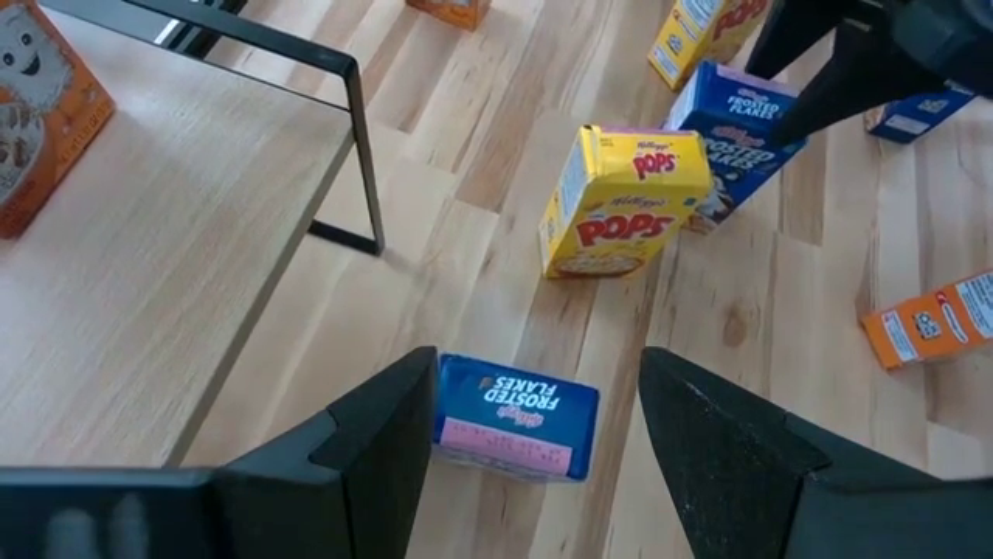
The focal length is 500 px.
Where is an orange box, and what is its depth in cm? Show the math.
Pixel: (939, 325)
Edges: (926, 294), (947, 354)
Size in pixels = sqrt((947 - 926)^2 + (354 - 294)^2) = 64 px
True size ≈ 4.2 cm
Distance from the camera = focal length * true size / size in pixels = 500 * 4.2 / 64 = 32.8 cm
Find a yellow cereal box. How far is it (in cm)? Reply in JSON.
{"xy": [632, 188], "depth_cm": 27.6}
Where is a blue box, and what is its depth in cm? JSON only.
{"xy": [733, 103], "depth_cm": 30.2}
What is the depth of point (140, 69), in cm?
22.5
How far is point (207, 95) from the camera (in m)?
0.226
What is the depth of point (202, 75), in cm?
22.9
